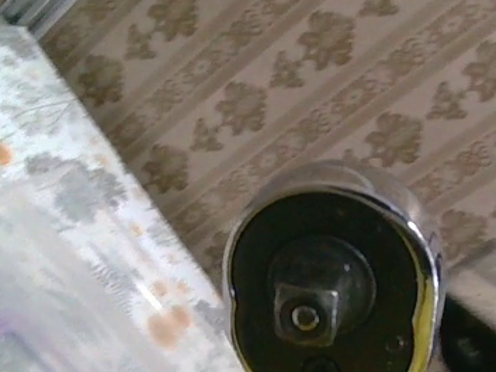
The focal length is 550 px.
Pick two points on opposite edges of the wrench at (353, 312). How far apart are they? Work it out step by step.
Actual size ≈ 2.7 cm
Opposite edges: (245, 367), (441, 269)
Size in the image = √((441 − 245)² + (367 − 269)²) = 219 px
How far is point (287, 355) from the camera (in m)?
0.07
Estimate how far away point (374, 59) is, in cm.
63.5
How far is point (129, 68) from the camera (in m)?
0.70
